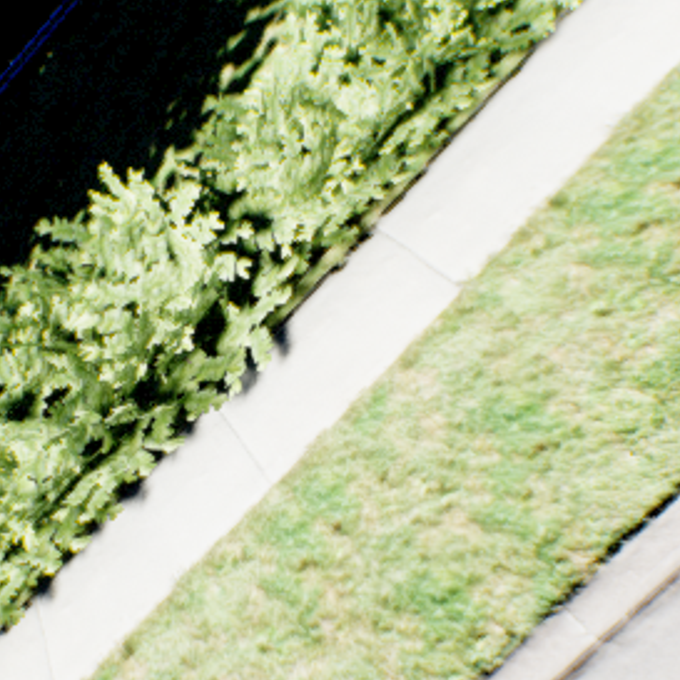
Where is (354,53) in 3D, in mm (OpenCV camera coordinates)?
(53, -2037, 6064)

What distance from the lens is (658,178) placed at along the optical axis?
4.81m

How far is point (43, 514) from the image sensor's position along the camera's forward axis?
6.01 metres

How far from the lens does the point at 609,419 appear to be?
13.6 feet

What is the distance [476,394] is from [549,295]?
0.70 m

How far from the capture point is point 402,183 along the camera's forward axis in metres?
6.17

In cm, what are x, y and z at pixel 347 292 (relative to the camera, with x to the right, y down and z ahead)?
(1, -32, 587)

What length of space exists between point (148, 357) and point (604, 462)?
3.37 metres

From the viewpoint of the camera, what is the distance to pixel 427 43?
226 inches

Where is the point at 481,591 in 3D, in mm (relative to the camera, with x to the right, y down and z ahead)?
(679, 1263, 3992)

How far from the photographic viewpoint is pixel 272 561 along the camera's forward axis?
4859mm

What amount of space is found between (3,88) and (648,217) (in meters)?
14.4

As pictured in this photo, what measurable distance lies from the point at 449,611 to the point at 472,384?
4.37 feet

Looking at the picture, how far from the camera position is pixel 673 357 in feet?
13.6

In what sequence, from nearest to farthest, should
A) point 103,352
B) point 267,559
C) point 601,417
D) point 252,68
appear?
point 601,417 → point 267,559 → point 103,352 → point 252,68

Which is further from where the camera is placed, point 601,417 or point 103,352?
point 103,352

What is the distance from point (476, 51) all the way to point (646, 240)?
7.06 feet

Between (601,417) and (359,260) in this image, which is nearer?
(601,417)

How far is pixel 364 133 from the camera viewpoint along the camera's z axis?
6034 millimetres

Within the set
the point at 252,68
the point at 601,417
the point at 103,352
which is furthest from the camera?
the point at 252,68

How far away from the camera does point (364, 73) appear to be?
5847 millimetres

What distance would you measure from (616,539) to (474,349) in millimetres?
1466
